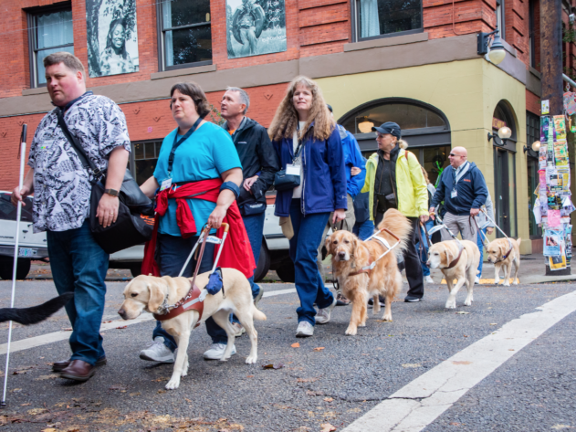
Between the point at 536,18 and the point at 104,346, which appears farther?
the point at 536,18

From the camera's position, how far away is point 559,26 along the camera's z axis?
10.0 metres

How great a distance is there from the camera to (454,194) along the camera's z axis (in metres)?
8.38

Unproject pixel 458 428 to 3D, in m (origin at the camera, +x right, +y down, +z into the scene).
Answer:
(0.81, 1.01, 2.69)

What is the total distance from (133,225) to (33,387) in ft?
3.94

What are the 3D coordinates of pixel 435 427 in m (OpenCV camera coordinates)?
(0.71, 1.01, 2.72)

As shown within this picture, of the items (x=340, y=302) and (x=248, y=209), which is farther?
(x=340, y=302)

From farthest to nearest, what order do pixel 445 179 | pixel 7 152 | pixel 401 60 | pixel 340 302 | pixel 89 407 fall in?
pixel 7 152 → pixel 401 60 → pixel 445 179 → pixel 340 302 → pixel 89 407

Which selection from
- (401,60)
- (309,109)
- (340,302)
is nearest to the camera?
(309,109)

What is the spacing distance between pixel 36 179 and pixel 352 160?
10.4ft

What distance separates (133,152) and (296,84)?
39.7 feet

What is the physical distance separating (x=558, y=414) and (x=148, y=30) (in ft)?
49.2

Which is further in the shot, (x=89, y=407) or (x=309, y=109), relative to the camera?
(x=309, y=109)

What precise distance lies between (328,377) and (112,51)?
14509mm

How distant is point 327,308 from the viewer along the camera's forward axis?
548cm

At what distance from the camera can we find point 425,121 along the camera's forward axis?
13.3 metres

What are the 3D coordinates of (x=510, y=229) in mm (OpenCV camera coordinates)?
(5848, 360, 14889)

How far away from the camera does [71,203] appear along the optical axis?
3605 mm

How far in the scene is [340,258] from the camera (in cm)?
500

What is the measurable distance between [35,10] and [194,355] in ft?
53.2

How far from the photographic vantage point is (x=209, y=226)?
3773 millimetres

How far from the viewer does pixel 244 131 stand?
4.81 m

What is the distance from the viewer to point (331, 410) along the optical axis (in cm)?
301
